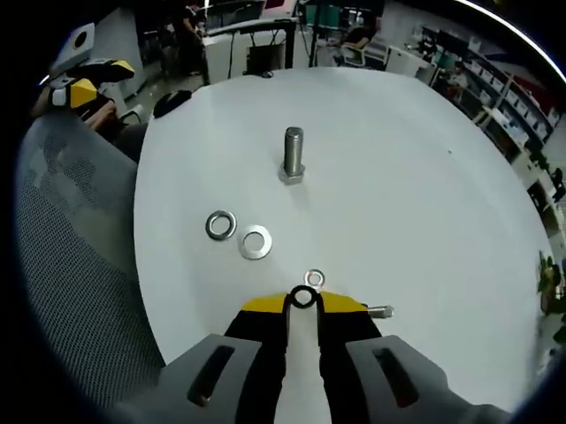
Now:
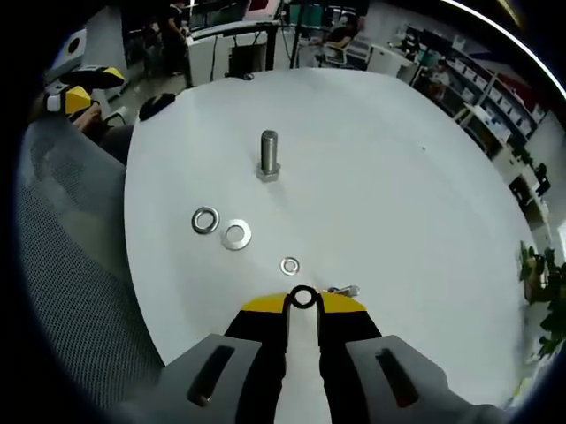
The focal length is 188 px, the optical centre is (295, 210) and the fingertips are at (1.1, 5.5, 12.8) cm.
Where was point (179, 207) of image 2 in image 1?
[193, 208]
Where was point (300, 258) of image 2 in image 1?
[325, 270]
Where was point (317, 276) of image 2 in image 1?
[343, 290]
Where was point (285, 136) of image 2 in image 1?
[308, 135]
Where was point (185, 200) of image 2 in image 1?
[200, 201]
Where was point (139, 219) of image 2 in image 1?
[150, 220]
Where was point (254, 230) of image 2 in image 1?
[275, 237]
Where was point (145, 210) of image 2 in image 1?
[157, 211]
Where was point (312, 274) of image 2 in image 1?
[338, 287]
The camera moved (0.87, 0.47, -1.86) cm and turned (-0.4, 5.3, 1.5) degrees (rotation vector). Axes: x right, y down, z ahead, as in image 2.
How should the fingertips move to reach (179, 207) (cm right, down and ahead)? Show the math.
Match in image 1: (193, 208)
Lens distortion: too large to triangulate
Depth ≈ 20.8 cm
Right of the camera ≈ -15.0 cm
Down from the camera ≈ -0.5 cm
Offset = (right, down, depth) - fingertips = (-15.0, -0.5, 20.8) - (1.1, 5.5, 12.8) = (-16.1, -6.0, 8.0) cm
Between the fingers? no
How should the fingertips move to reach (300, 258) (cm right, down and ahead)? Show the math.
Match in image 1: (325, 270)
Lens distortion: small
With the camera's turn undone = (325, 270) rotated by (0.4, -5.3, -1.5) degrees = (309, 267)
Disparity in x = 309 - 300 = 9 px, too small to triangulate
Depth ≈ 19.6 cm
Right of the camera = (x - centre x) × depth / focal length = (300 - 295) × 19.6 / 188 = 0.5 cm
Down from the camera = (y - centre y) × depth / focal length = (258 - 210) × 19.6 / 188 = 5.0 cm
Offset = (right, down, depth) - fingertips = (0.5, 5.0, 19.6) - (1.1, 5.5, 12.8) = (-0.6, -0.5, 6.8) cm
Between the fingers? no
